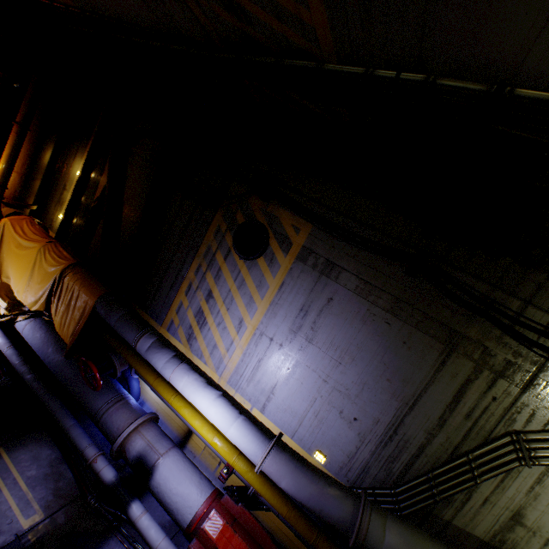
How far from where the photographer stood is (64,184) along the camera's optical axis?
8.07 meters

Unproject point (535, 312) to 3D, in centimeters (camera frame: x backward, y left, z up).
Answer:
(-385, -367, -54)

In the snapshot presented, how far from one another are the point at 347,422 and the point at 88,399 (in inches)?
196

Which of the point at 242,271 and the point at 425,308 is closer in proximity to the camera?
the point at 425,308

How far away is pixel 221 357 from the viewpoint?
18.9ft

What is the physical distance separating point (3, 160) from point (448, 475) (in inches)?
425

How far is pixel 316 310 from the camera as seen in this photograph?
16.5 feet

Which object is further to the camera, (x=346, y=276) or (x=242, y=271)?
(x=242, y=271)

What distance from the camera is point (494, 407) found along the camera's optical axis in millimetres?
3980

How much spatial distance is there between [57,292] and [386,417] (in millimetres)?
7007

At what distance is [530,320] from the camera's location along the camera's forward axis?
3.84 metres

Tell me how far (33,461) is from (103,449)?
3.39ft

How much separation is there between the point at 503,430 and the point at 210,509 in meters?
4.63

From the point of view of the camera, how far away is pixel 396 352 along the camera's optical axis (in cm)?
450

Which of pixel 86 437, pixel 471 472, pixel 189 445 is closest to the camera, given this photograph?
pixel 471 472

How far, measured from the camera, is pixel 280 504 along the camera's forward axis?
4.02 meters

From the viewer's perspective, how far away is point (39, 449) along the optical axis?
15.5ft

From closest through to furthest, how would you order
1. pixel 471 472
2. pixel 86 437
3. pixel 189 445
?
1. pixel 471 472
2. pixel 86 437
3. pixel 189 445

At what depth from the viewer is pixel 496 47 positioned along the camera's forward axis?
6.61 feet

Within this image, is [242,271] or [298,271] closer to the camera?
[298,271]

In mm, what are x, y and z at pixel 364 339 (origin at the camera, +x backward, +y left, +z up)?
(-4703, -1536, -1110)

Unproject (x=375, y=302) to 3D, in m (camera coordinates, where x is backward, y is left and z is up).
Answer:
(-4.66, -1.71, -0.47)

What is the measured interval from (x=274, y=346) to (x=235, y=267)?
180cm
